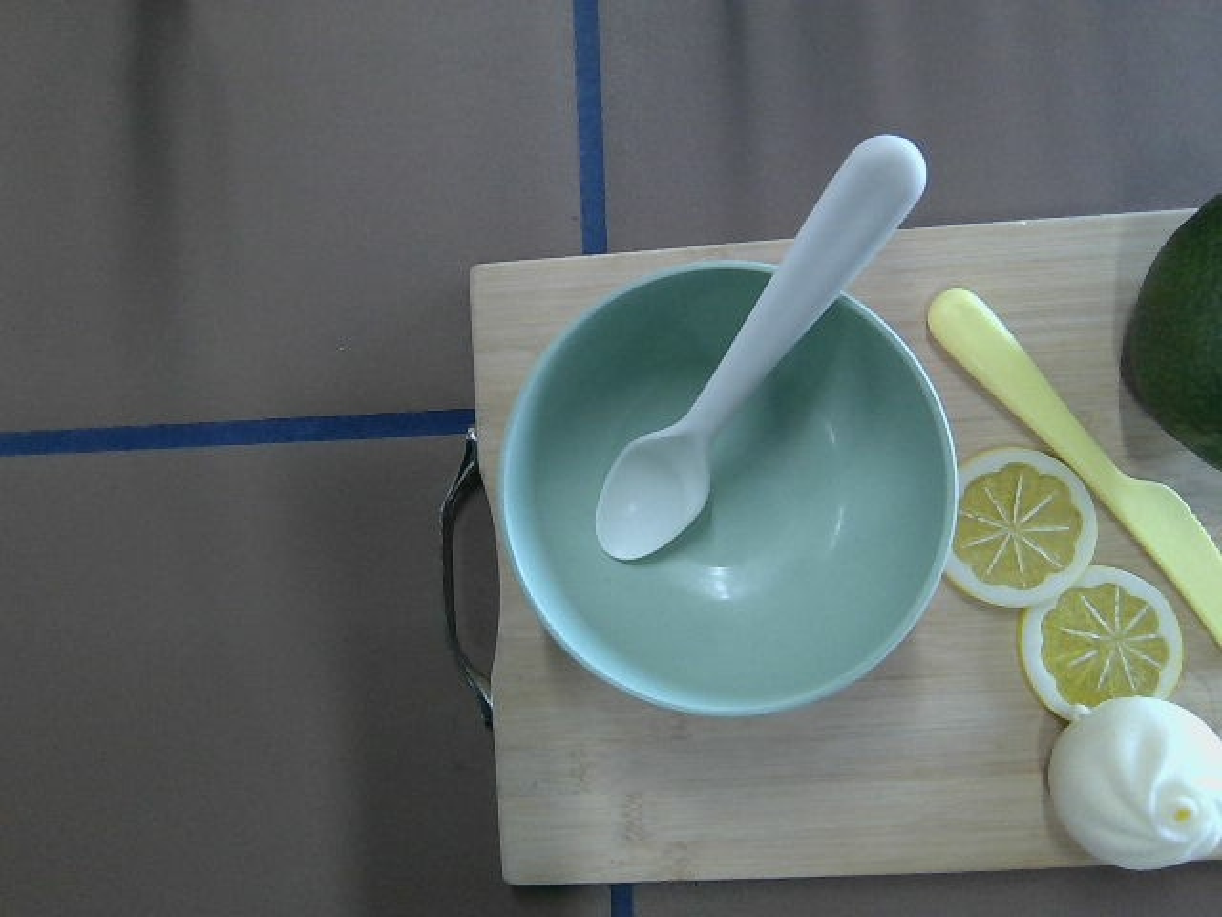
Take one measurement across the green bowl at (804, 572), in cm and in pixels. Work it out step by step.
True size ≈ 13.6 cm
Edges: (729, 262), (729, 715)
Size in the image = 715 - 262 = 453 px
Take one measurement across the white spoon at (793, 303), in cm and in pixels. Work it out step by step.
True size ≈ 16.2 cm
Edges: (607, 553), (913, 145)
Size in the image = sqrt((913 - 607)^2 + (553 - 145)^2) = 510 px
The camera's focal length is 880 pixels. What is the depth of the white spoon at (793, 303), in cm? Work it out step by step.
Distance = focal length * true size / size in the image = 880 * 16.2 / 510 = 28.0 cm
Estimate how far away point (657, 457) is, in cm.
29.8
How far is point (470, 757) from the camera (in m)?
0.355
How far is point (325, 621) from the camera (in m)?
0.361
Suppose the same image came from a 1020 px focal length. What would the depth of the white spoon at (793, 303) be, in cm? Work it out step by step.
Distance = focal length * true size / size in the image = 1020 * 16.2 / 510 = 32.4 cm
